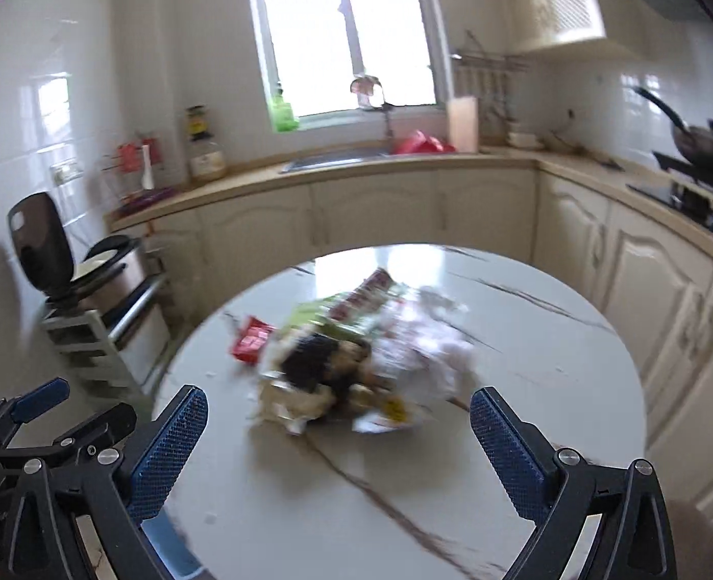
Q1. Point column 255, row 133 vs the red wrapper at column 250, row 344, which is nearer the lens? Use a full sentence.
A1. Checking point column 255, row 133 against the red wrapper at column 250, row 344, the one with less depth is the red wrapper at column 250, row 344.

Q2. How far does the camera sit from point column 132, row 122? Use a full sentence.
A2. The estimated depth of point column 132, row 122 from the camera is 1.107m.

Q3. 0.48m: is point column 564, row 323 farther than that from the camera? (yes/no)
A3. No

Q4. What's the range from the camera to point column 153, row 459? Use a full sentence.
A4. Point column 153, row 459 has a depth from the camera of 0.062m.

Q5. What's the distance to point column 521, row 461 from the camera position? Tell me briefly.
A5. The depth of point column 521, row 461 is 0.070m.

Q6. Tell me the distance from the viewpoint to point column 118, row 121. Use a full sentence.
A6. Looking through the camera, point column 118, row 121 is about 1.015m away.

Q7. Quick check: how far is point column 521, row 461 from the red wrapper at column 250, row 344? Use a full sentence.
A7. Measured in 3D, the distance from point column 521, row 461 to the red wrapper at column 250, row 344 is 0.341m.

